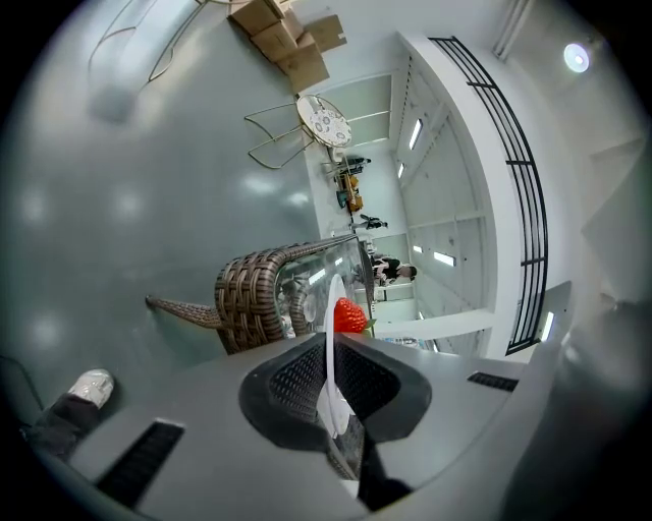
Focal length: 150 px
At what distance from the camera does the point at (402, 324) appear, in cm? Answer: The depth of the point at (402, 324) is 200.5 centimeters.
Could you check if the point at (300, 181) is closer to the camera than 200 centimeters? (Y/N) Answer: Y.
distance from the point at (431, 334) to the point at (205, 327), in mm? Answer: The 3D distance between the point at (431, 334) and the point at (205, 327) comes to 2432 millimeters.
